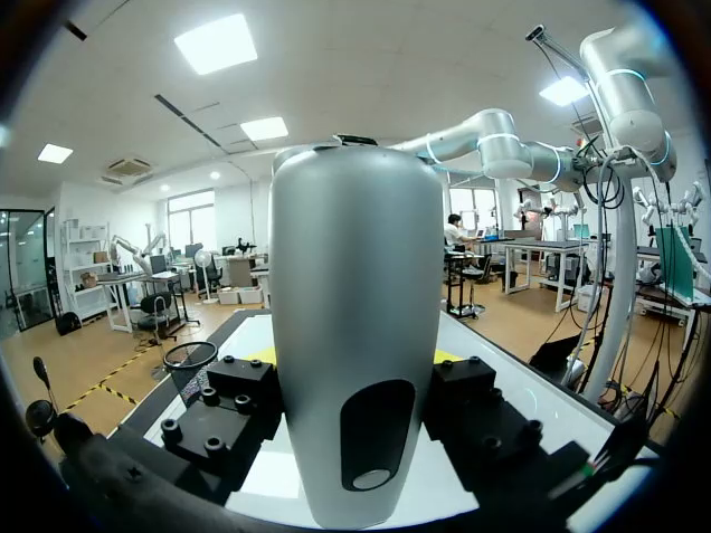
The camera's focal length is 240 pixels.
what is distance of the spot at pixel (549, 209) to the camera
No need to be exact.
Roughly 2.3 metres
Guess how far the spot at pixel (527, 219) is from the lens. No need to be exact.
Roughly 2.8 metres
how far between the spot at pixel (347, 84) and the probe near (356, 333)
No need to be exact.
Roughly 2.8 metres
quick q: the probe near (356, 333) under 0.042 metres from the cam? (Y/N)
N
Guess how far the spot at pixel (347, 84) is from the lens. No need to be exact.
Roughly 2.0 metres
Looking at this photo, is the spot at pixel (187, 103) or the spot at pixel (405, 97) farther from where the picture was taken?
The spot at pixel (405, 97)
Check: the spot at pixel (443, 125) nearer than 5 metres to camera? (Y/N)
Y
